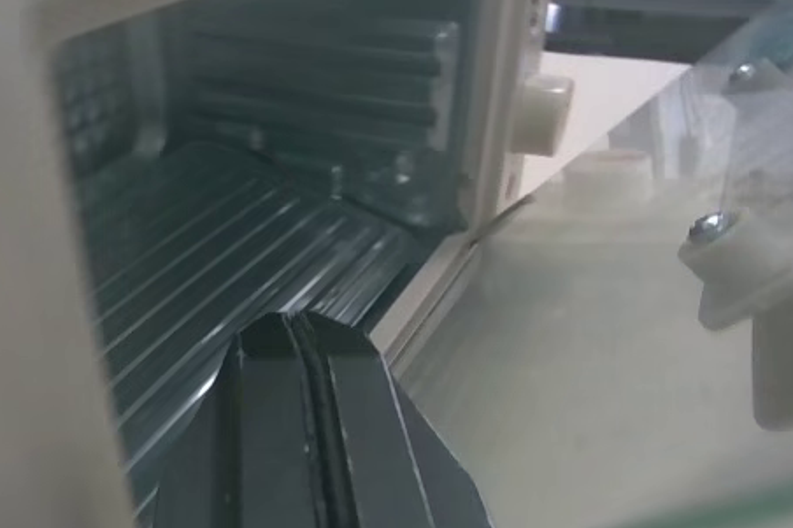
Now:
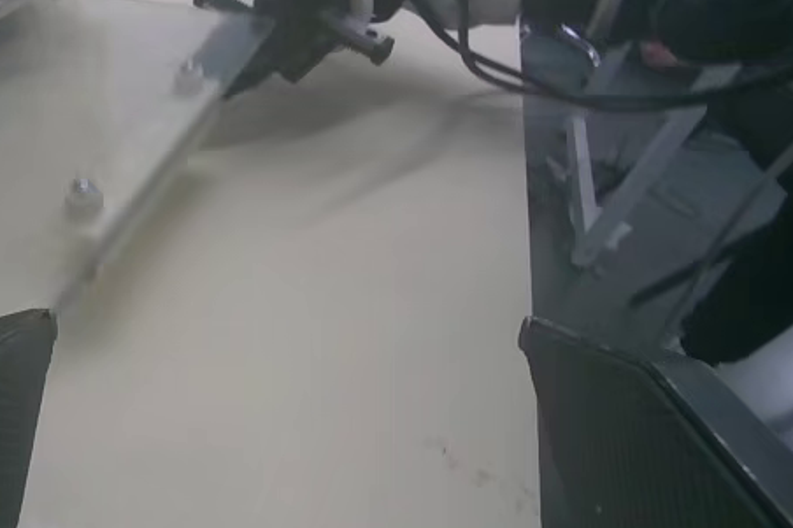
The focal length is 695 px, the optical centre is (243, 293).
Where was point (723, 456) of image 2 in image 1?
on the gripper
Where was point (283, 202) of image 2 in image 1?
out of view
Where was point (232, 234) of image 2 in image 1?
out of view
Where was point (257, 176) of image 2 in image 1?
out of view
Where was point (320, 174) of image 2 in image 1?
out of view
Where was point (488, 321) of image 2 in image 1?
out of view
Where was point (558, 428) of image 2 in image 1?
on the gripper
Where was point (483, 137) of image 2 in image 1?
out of view
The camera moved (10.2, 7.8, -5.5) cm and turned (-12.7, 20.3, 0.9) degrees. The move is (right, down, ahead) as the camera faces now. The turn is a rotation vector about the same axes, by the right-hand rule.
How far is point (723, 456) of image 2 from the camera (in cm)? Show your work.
In image 1: it moves with the camera, so can't triangulate
Depth ≈ 6.3 cm
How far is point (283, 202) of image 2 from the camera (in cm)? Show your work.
In image 1: out of view, so can't triangulate
Depth ≈ 31.4 cm
